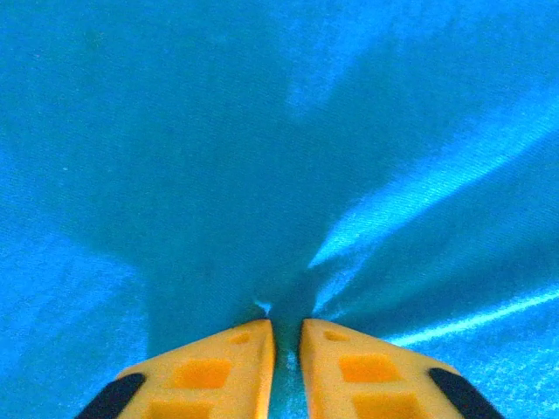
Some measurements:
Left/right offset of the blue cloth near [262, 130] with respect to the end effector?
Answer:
6 mm left.
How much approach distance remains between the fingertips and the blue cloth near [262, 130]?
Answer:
7 mm.
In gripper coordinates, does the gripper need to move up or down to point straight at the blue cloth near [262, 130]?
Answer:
Up.
